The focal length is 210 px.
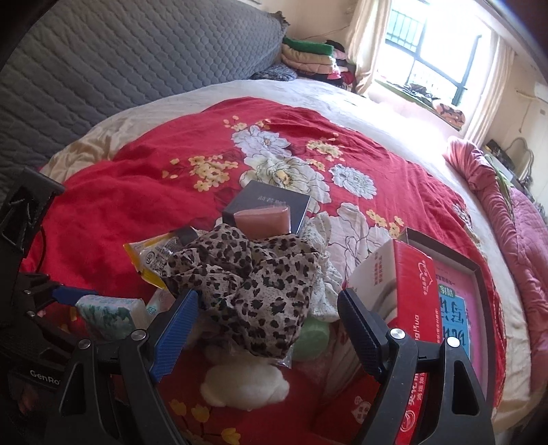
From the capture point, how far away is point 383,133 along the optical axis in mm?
719

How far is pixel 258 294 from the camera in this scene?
0.119m

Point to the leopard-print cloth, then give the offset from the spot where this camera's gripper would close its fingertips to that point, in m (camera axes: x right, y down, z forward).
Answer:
(250, 281), offset (-0.013, -0.008, -0.004)

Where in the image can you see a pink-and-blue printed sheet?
(459, 288)

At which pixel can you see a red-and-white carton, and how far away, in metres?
(404, 284), 0.141 metres

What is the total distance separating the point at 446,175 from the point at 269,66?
1.393m

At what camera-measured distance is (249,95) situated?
0.686m

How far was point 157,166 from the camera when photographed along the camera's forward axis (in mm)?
313

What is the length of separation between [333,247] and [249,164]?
215 mm

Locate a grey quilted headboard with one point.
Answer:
[120, 58]

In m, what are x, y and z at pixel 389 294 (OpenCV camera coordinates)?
(0.092, 0.046, 0.140)

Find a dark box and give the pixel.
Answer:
(267, 202)

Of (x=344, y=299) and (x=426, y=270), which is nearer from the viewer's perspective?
(x=344, y=299)

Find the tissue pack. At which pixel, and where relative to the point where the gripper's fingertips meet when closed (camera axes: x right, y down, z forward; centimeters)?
(110, 315), offset (-10.8, 1.7, -2.6)

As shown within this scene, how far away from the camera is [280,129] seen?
1.629ft

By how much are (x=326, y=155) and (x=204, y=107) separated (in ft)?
1.315

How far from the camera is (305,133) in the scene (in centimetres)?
49.6

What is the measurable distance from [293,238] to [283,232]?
0.044ft

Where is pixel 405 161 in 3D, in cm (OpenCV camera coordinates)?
(43.5, -23.3, 54.7)

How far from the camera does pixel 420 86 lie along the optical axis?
2.005 m

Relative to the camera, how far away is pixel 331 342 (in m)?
0.179

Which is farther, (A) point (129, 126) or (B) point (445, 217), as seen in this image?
(A) point (129, 126)

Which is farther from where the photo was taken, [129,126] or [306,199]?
[129,126]
